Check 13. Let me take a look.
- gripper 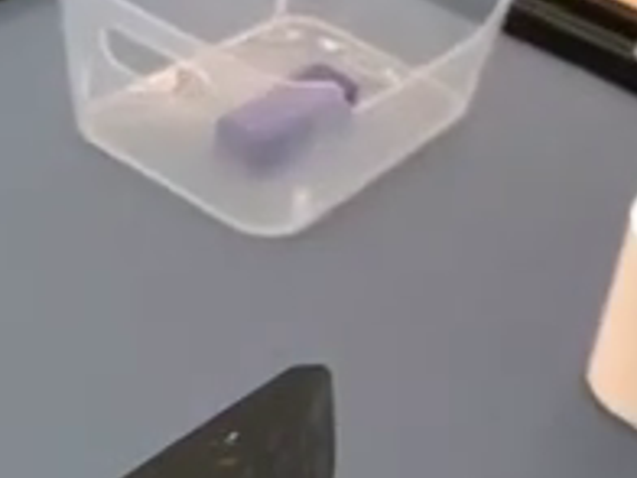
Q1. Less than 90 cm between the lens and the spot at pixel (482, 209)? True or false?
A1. true

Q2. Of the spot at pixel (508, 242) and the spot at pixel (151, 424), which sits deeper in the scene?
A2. the spot at pixel (508, 242)

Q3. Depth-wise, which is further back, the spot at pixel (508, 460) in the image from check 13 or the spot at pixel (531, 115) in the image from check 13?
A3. the spot at pixel (531, 115) in the image from check 13

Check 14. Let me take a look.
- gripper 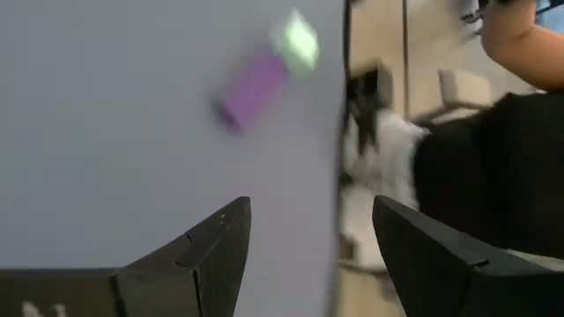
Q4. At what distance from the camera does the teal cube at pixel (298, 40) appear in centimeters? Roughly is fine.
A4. approx. 23 cm

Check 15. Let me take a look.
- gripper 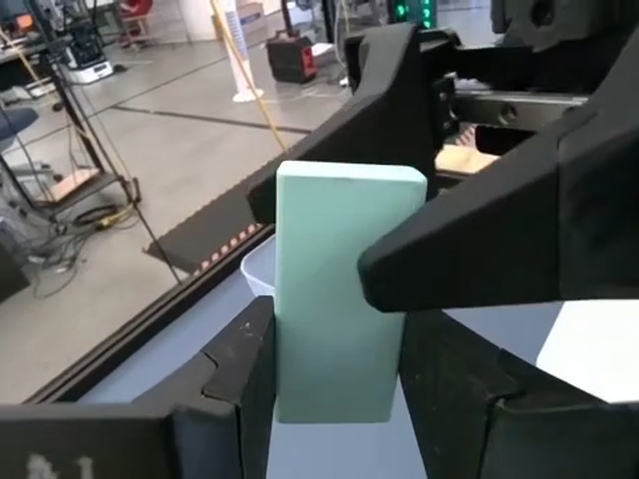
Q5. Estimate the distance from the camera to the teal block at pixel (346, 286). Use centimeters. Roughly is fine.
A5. approx. 9 cm

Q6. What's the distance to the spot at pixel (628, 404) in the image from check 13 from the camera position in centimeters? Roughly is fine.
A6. approx. 38 cm

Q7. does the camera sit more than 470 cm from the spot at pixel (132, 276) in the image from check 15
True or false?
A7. false

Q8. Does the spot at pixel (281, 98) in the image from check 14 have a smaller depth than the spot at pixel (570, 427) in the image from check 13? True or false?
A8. true

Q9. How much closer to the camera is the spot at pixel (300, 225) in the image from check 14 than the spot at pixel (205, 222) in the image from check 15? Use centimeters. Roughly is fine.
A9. 206 cm

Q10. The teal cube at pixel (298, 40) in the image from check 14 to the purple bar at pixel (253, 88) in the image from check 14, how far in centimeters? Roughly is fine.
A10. approx. 6 cm

